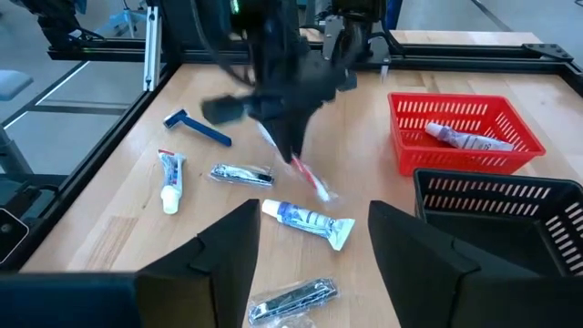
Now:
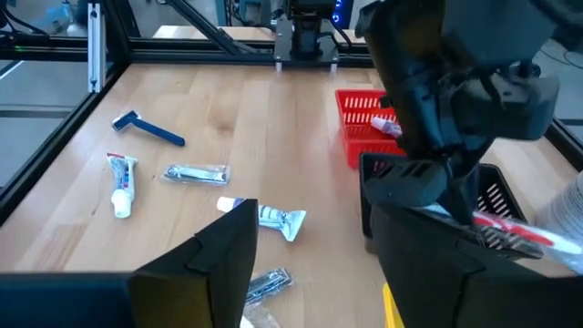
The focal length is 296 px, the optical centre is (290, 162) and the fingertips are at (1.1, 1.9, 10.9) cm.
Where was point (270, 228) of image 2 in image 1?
[315, 234]
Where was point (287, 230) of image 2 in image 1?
[334, 239]
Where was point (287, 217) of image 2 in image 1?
[334, 224]
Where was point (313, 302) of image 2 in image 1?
[360, 317]
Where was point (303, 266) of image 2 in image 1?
[351, 278]
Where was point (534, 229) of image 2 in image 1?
out of view
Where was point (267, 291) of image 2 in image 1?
[311, 302]
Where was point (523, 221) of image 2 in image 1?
out of view
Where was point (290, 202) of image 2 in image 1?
[338, 209]
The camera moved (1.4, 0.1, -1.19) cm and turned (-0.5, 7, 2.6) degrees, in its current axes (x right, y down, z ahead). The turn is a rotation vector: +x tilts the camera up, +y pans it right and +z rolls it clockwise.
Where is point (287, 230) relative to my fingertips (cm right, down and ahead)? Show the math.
Same point in image 1: (334, 239)
Lens distortion: small
With the camera's turn undone = (334, 239) rotated by (0.5, -7, -2.6) degrees = (301, 234)
Shift in x = 301 − 287 = 14 px
Pixels from centre = 301 − 290 = 11 px
Depth = (focal length × move right − pixels from centre × move ahead) / shift = (296 × 1.4 − 11 × (-1.19)) / 14 = (414.4 − (-13.09)) / 14 = 427.49 / 14 = 30.5 cm
Right of the camera = (x − centre x) × depth / focal length = (287 − 290) × 30.5 / 296 = -0.3 cm
Down from the camera = (y − centre y) × depth / focal length = (230 − 162) × 30.5 / 296 = 7.0 cm
Offset = (right, down, depth) − fingertips = (-0.3, 7.0, 30.5) − (1.1, 1.9, 10.9) = (-1.4, 5.1, 19.6) cm
If I closed now, would that point be between the fingertips? no
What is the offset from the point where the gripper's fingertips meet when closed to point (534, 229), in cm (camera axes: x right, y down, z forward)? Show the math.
Same point in image 1: out of view, so can't triangulate
Depth by eye ≈ 25.9 cm
Right of the camera ≈ 21.6 cm
Down from the camera ≈ 5.9 cm
Offset = (right, down, depth) − fingertips = (21.6, 5.9, 25.9) − (1.1, 1.9, 10.9) = (20.5, 4.0, 15.0) cm
If I closed now, would that point be between the fingertips? no
